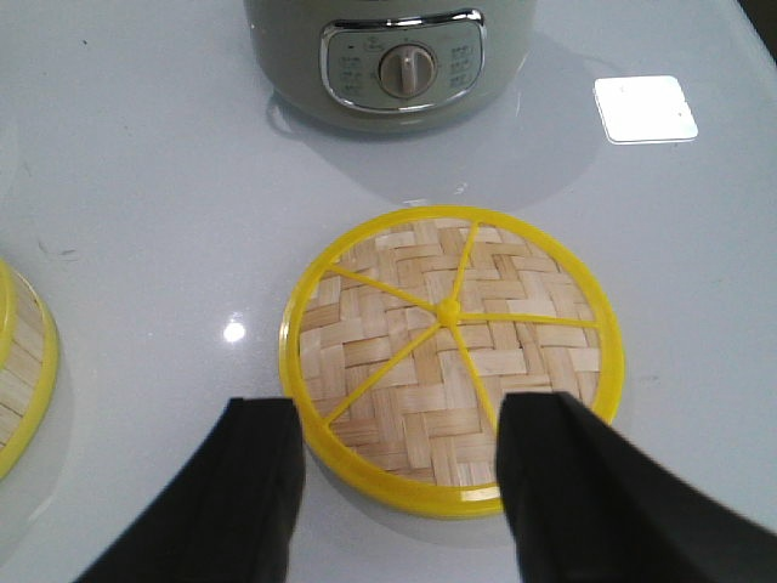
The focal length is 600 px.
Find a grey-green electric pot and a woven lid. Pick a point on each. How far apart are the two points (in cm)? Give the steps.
Grey-green electric pot: pixel (373, 66), depth ≈ 43.3 cm
Woven lid: pixel (438, 310), depth ≈ 37.5 cm
Offset in the image plane ≈ 17.8 cm
Depth offset = 43.3 - 37.5 = 5.8 cm
Distance = √(offset in the image plane² + depth offset²) = √(17.8² + 5.8²) = 18.7 cm
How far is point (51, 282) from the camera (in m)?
0.449
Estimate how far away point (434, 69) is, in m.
0.437
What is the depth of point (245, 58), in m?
0.589
